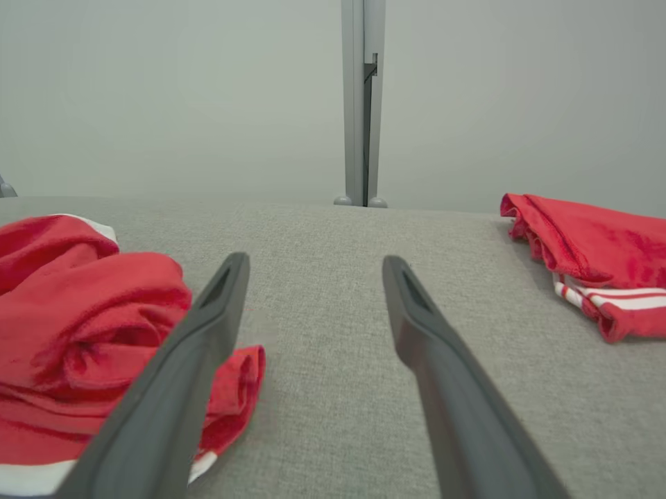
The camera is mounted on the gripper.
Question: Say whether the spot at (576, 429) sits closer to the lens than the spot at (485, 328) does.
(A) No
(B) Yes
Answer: (B)

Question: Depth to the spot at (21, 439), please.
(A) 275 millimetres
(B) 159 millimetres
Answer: (B)

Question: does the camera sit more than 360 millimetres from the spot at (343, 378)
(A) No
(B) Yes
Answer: (A)

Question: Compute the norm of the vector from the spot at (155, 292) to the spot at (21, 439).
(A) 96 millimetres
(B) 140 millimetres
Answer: (A)

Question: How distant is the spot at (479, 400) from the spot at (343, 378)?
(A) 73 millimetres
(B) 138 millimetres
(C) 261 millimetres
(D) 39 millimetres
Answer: (B)

